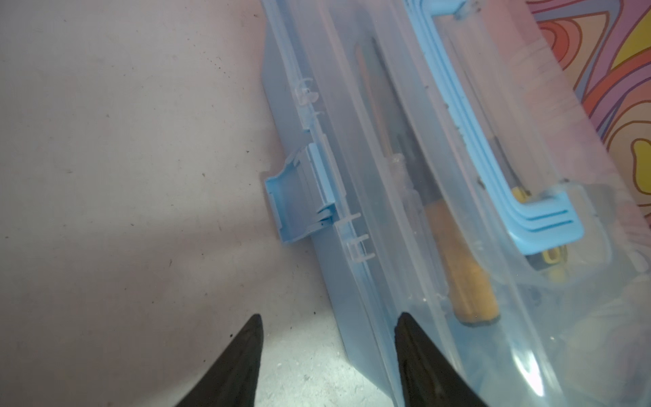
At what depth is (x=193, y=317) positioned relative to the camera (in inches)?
5.47

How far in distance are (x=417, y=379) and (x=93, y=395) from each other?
0.522 feet

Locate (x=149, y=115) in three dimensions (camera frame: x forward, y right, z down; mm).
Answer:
(161, -127, -56)

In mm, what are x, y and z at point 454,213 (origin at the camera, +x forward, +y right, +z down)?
(90, 50, 5)

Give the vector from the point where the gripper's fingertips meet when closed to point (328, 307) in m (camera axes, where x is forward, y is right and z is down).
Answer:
(0.077, 0.001, 0.024)

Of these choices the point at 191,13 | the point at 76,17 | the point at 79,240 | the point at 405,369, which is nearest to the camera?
the point at 405,369

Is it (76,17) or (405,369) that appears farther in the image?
(76,17)

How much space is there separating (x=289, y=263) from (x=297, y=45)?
13.1 cm

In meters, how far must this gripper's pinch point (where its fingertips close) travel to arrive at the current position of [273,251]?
0.08

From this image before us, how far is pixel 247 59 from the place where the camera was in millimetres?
204

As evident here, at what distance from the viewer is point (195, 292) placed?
14.3 cm

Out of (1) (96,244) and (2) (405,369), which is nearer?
(2) (405,369)

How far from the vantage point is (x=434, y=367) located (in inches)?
2.62

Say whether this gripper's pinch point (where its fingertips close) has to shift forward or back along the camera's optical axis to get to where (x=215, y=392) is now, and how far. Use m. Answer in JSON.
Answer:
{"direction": "back", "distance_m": 0.035}

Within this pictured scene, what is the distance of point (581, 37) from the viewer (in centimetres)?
45.1

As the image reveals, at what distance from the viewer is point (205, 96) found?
18.0 centimetres

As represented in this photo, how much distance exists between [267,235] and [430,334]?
11.9cm

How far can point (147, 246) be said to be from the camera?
0.14m

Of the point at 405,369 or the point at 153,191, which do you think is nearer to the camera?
the point at 405,369

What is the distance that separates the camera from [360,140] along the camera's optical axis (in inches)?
3.87

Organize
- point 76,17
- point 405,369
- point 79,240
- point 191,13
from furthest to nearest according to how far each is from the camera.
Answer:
1. point 191,13
2. point 76,17
3. point 79,240
4. point 405,369

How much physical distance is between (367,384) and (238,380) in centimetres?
13.5

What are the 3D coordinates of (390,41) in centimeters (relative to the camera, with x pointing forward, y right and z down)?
(9.5, 2.6, -6.2)

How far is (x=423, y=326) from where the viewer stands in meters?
0.09

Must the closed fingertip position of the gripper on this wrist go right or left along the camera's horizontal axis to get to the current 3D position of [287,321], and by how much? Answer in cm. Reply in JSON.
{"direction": "left", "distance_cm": 2.7}

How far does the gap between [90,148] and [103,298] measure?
8.7cm

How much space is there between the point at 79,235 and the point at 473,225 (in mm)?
203
